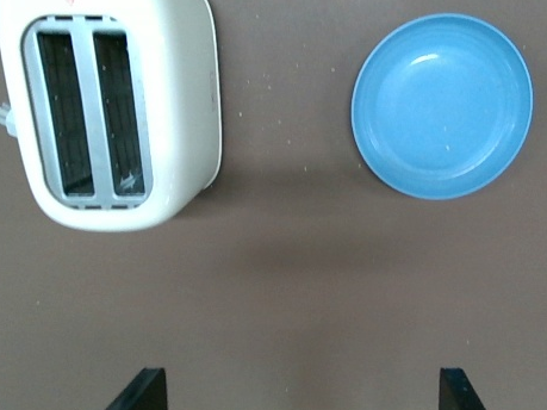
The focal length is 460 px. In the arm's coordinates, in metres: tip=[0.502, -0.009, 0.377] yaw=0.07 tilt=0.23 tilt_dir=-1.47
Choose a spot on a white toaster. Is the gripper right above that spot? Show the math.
White toaster: at (109, 36)
Spot straight below the gripper: (321, 150)
Offset right in the picture ≈ -0.159 m
Offset up in the picture ≈ 0.124 m
Picture right, in the arm's axes = (cos(yaw), sin(yaw)) = (cos(0.07), sin(0.07)) = (0.998, 0.070)
Picture up, in the arm's axes = (-sin(yaw), cos(yaw)) = (-0.070, 0.998)
Move = offset right × picture right + offset up × picture up = -0.159 × (0.998, 0.070) + 0.124 × (-0.070, 0.998) = (-0.167, 0.113) m
Goal = tip + move = (0.502, -0.009) + (-0.167, 0.113) = (0.335, 0.104) m
Distance to move = √((-0.167)² + 0.113²) = 0.202 m
Lined up (within 0.02 m)? 0.202 ≥ 0.02, so no
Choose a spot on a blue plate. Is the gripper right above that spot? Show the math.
Blue plate: at (442, 99)
Spot straight below the gripper: (321, 150)
Offset right in the picture ≈ 0.138 m
Offset up in the picture ≈ 0.054 m
Picture right, in the arm's axes = (cos(yaw), sin(yaw)) = (cos(0.07), sin(0.07)) = (0.998, 0.070)
Picture up, in the arm's axes = (-sin(yaw), cos(yaw)) = (-0.070, 0.998)
Move = offset right × picture right + offset up × picture up = 0.138 × (0.998, 0.070) + 0.054 × (-0.070, 0.998) = (0.134, 0.064) m
Goal = tip + move = (0.502, -0.009) + (0.134, 0.064) = (0.636, 0.055) m
Distance to move = √(0.134² + 0.064²) = 0.148 m
Lined up (within 0.02 m)? 0.148 ≥ 0.02, so no
